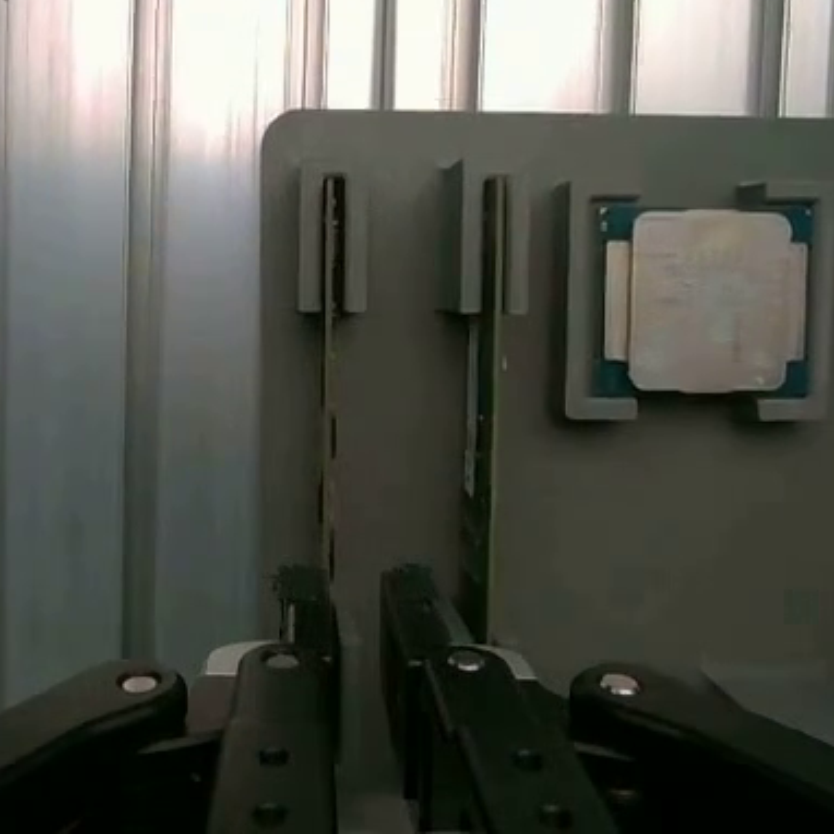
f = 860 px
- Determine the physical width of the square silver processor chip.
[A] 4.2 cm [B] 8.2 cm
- [A]
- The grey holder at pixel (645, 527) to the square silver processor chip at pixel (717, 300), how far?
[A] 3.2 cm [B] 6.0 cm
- [B]
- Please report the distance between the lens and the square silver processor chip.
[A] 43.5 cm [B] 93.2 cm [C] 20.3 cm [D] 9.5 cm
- [C]
